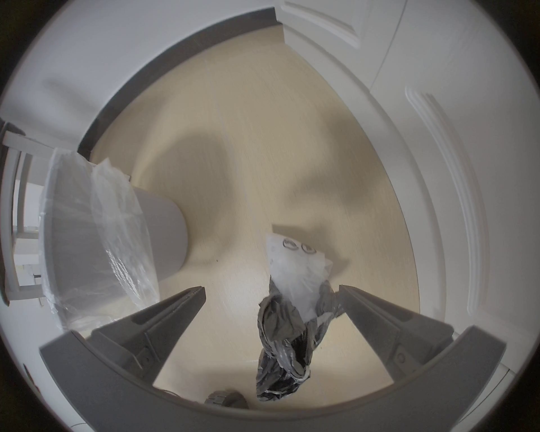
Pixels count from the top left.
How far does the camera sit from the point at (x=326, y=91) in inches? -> 9.9 in.
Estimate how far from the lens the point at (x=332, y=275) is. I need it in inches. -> 8.9 in.
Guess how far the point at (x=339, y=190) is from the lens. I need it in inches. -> 9.2 in.
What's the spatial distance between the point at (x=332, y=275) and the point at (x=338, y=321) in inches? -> 3.7 in.
